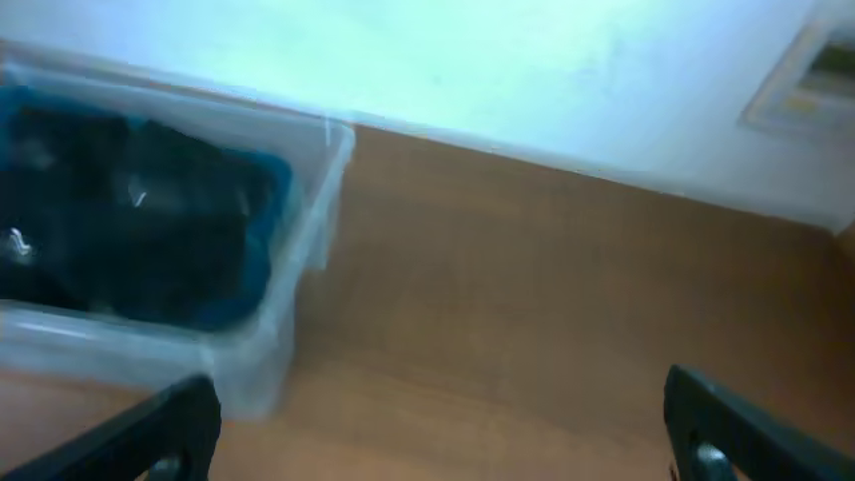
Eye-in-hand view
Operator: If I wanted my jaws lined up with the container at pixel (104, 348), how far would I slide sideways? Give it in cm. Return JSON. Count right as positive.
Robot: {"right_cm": -19.4}
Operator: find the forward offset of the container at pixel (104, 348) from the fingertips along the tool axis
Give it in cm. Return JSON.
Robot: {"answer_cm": 13.5}
